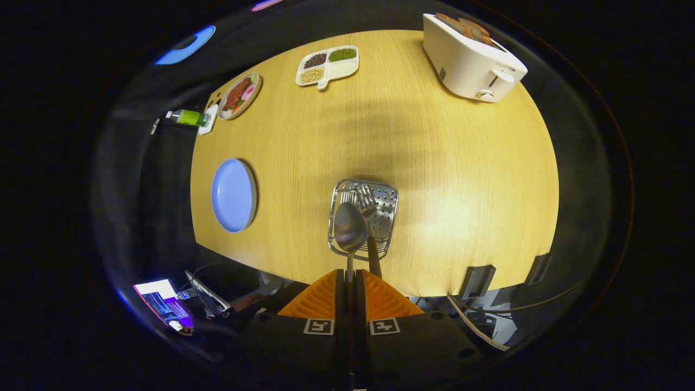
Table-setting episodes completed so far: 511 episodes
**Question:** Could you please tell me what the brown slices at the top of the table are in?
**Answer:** The white toaster.

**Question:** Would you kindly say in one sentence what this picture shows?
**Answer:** It shows a fisheye view of a wooden table set with a toaster, dishes of food, a blue plate and some utensils, with a gripper with orange fingers at the bottom.

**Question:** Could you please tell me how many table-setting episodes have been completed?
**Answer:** 511 episodes

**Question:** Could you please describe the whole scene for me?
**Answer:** A wrist or gripper camera looks down on a light wooden table holding a white toaster with bread, a divided dish of small foods, a plate of food, a blue plate and a metal rack with utensils. Orange gripper fingers reach in from the bottom edge, with a dark spoon in front of them. The surroundings are dark, with a lit screen visible at the lower left.

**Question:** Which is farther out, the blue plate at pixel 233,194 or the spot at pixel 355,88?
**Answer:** The blue plate at pixel 233,194.

